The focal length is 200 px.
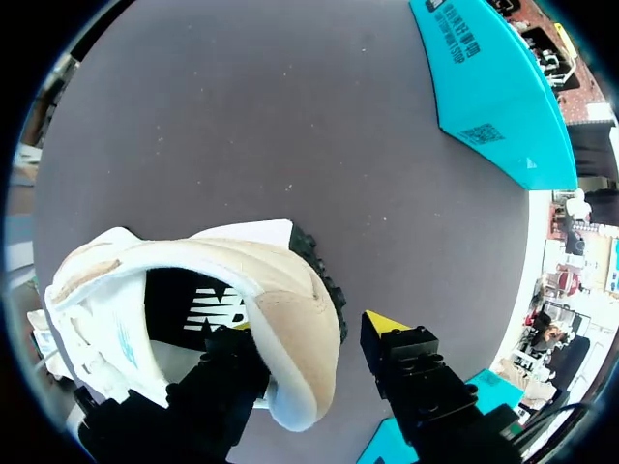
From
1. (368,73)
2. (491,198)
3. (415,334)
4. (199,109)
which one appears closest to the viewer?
(415,334)

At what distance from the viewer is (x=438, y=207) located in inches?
7.34

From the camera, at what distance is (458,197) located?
194 millimetres

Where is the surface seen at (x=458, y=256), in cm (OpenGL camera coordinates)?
(16.0, -2.2, -20.1)

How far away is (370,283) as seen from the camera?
0.174 m

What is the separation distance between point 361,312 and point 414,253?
7.6 centimetres

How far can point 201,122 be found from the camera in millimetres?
126

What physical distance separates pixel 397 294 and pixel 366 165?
123mm

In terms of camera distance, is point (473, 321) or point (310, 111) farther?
point (473, 321)

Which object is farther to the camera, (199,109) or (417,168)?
(417,168)

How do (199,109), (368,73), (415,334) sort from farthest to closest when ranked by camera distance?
1. (368,73)
2. (199,109)
3. (415,334)

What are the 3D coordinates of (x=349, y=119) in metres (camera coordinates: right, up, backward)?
(0.023, 0.104, -0.156)

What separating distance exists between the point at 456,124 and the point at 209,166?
244 millimetres

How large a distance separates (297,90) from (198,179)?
11.1 centimetres

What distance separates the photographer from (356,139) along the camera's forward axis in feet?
0.521

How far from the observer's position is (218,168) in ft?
0.442

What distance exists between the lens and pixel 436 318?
203 millimetres

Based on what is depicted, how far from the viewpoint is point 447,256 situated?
0.196 meters

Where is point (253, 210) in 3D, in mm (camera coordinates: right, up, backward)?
(-51, 21, -145)

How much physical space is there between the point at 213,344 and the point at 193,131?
0.155 meters

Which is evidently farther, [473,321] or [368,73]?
[473,321]

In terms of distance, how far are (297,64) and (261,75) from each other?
0.036 m

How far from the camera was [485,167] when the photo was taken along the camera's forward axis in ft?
0.677
